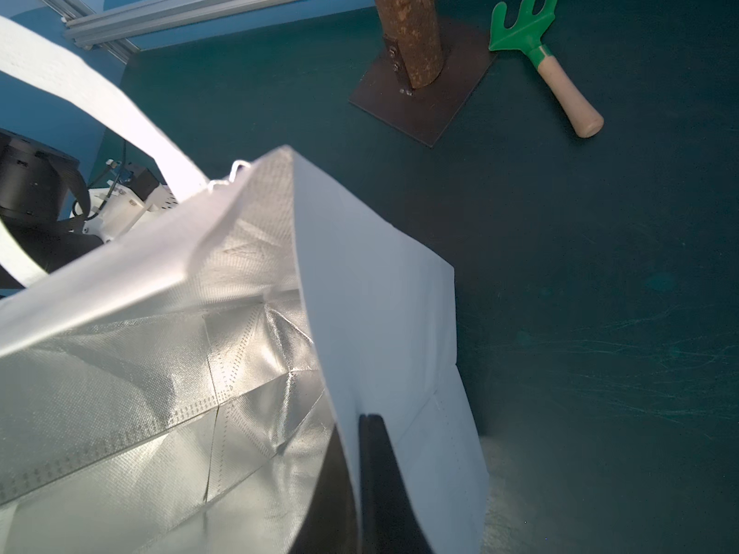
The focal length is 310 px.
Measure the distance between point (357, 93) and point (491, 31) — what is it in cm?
17.0

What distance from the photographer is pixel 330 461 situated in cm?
7.6

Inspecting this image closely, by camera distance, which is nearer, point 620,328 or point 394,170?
point 620,328

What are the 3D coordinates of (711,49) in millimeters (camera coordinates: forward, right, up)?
(308, 319, 199)

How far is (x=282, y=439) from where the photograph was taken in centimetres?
32.1

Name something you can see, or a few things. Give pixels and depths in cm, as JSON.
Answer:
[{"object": "green plastic rake", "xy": [526, 33], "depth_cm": 35.0}]

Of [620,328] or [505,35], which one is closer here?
[620,328]

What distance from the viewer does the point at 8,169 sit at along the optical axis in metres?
0.216

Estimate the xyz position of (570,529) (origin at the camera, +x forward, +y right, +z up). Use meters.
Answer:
(0.281, 0.165, -0.195)

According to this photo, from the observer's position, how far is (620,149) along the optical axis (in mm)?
315

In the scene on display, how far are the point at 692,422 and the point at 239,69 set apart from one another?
687 millimetres

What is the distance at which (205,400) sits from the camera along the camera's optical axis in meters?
0.278

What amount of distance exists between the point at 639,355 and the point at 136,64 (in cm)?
92.9

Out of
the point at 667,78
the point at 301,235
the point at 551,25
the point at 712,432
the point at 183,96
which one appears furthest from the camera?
the point at 183,96

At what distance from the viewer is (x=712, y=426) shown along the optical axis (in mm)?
267

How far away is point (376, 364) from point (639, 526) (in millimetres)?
303

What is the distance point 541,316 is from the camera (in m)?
0.312

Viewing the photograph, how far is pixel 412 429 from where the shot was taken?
14.1cm
